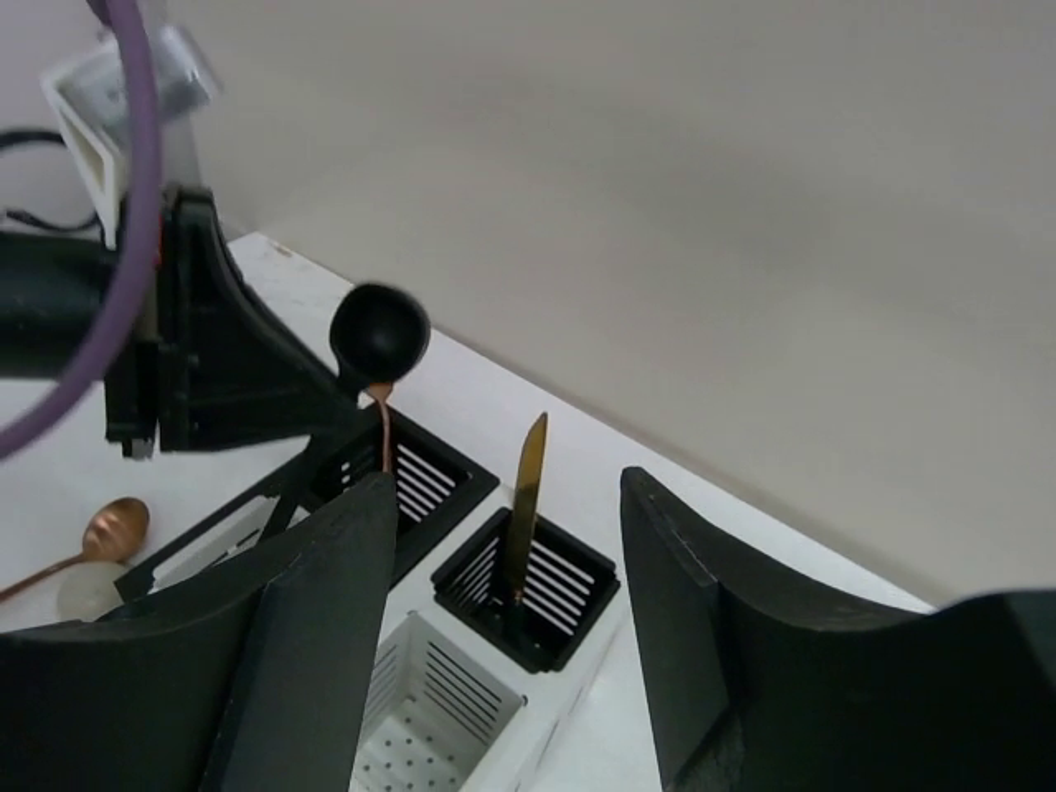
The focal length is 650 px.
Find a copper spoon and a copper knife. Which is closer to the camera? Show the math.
Copper spoon: at (116, 535), depth ≈ 46.3 cm
Copper knife: at (530, 471), depth ≈ 38.9 cm
Compare the depths: 38.9 < 46.3
Closer: copper knife
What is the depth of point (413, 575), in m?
0.355
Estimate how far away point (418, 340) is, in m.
0.303
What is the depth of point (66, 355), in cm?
23.7
